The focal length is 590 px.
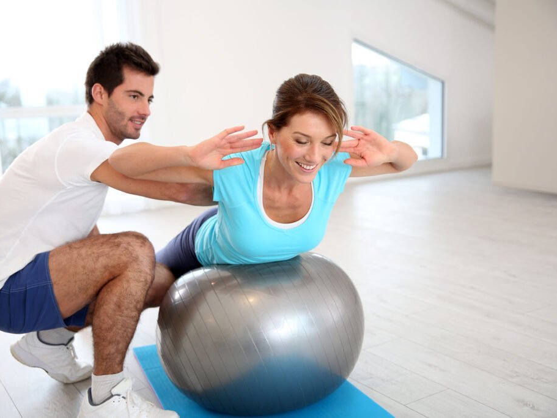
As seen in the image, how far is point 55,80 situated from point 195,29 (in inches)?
52.2

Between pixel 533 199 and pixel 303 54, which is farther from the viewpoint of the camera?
pixel 303 54

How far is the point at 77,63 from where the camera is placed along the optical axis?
5046 millimetres

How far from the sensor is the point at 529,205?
4.76 meters

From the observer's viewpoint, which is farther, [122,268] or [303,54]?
[303,54]

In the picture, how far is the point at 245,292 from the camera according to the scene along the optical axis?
1.65 m

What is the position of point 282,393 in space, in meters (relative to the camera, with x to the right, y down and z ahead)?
(0.01, 0.51, 1.65)

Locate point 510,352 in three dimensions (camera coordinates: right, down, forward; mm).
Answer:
(831, 515, 2141)

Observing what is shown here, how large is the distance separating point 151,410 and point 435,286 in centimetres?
169

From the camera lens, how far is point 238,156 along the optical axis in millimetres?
1764

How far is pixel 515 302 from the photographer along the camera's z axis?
2643mm

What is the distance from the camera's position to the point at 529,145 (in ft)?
16.4

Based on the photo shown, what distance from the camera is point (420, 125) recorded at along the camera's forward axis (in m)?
7.29

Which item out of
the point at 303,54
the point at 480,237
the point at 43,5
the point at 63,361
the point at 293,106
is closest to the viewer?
the point at 293,106

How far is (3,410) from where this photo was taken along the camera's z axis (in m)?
1.85

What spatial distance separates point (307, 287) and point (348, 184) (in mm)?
4858

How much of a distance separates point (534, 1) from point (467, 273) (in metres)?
2.78

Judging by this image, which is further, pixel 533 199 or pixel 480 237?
pixel 533 199

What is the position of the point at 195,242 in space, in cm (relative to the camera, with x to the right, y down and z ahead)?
(-28, 12, 204)

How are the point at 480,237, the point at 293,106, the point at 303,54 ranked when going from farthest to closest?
the point at 303,54
the point at 480,237
the point at 293,106

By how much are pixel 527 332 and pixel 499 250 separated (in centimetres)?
126

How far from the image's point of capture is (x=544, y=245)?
3.56m

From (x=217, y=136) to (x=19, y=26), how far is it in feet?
13.1
